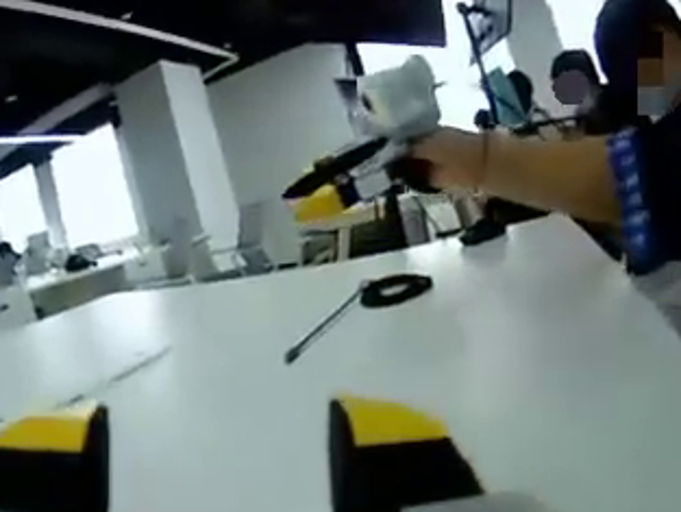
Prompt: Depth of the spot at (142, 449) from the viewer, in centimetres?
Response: 32.2 cm

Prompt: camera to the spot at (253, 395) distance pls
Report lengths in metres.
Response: 0.405 m

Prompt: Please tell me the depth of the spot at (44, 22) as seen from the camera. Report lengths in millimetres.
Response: 2691 mm

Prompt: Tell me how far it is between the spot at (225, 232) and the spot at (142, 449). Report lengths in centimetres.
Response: 452.6 cm

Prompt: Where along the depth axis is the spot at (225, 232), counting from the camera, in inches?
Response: 185.2 in

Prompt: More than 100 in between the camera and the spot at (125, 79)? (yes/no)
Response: yes

